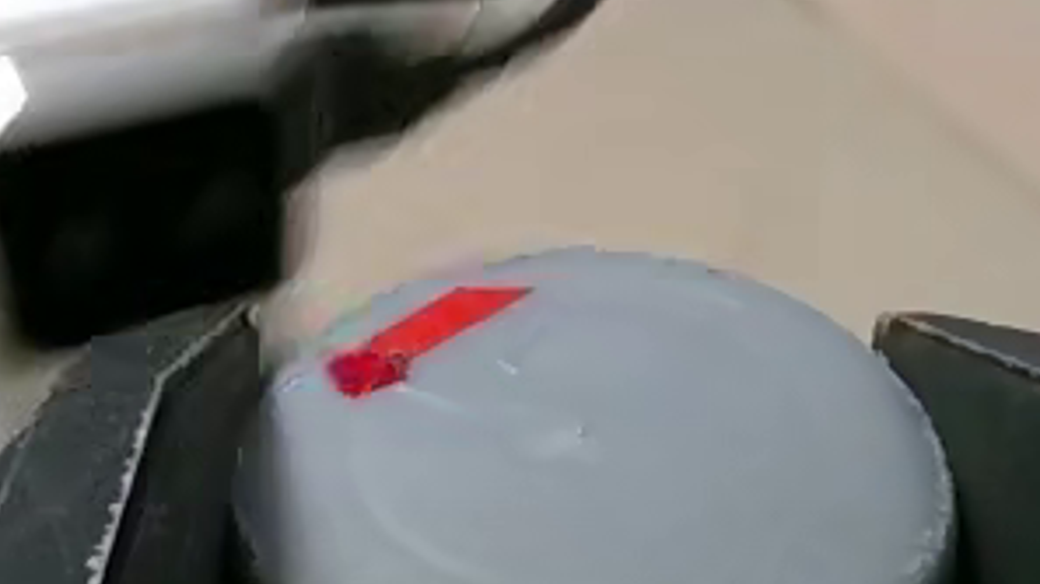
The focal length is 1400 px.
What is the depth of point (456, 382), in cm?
9.4
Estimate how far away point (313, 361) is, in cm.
9.8
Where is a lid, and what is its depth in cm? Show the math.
Position in the image: (593, 522)
Endpoints: (239, 542), (954, 542)
Apparent span = 954 - 239 = 715 px
Physical span ≈ 4.3 cm
Distance = focal length * physical span / apparent span = 1400 * 4.3 / 715 = 8.4 cm
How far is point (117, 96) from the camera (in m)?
0.158
